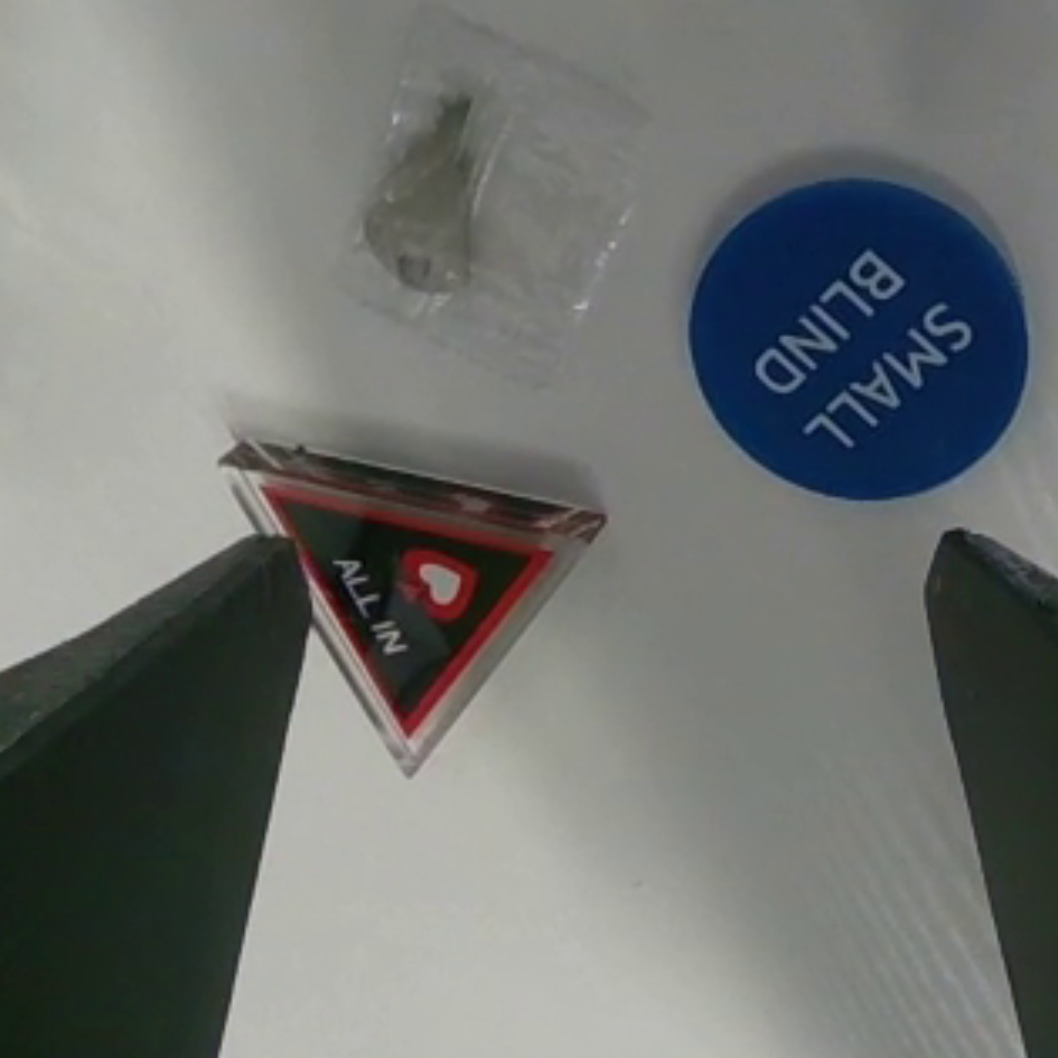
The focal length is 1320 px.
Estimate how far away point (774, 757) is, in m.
0.229
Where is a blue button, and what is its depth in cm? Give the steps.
Position in the image: (858, 320)
Edges: (690, 339), (1026, 339)
Size in pixels = 1026 - 690 = 336 px
Actual size ≈ 4.8 cm
Depth = focal length · actual size / size in pixels = 1320 · 4.8 / 336 = 18.9 cm
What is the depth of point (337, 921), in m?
0.289
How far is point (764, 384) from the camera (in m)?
0.197
